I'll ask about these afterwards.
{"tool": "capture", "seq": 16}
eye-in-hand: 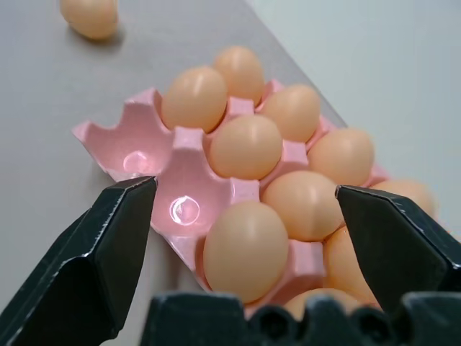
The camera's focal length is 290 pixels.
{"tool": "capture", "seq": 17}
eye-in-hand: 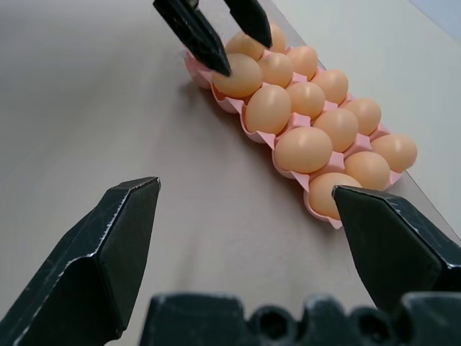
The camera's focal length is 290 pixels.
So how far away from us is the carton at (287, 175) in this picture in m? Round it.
The depth is 0.24m.
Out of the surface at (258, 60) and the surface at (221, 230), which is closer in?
Should be the surface at (221, 230).
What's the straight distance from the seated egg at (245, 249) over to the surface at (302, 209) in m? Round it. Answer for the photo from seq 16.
About 0.04m apart.
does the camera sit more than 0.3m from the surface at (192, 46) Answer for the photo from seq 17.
No.
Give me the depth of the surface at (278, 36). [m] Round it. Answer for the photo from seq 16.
It's 0.31m away.
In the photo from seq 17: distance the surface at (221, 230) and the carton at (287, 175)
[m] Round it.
The distance is about 0.07m.
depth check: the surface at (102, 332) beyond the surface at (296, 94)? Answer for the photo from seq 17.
No.
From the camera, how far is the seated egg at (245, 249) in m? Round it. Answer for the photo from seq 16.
The camera is 0.12m from the seated egg at (245, 249).
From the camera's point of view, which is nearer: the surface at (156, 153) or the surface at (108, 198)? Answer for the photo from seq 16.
The surface at (108, 198), by the look of it.
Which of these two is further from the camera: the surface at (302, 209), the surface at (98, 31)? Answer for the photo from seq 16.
The surface at (98, 31), I'd say.
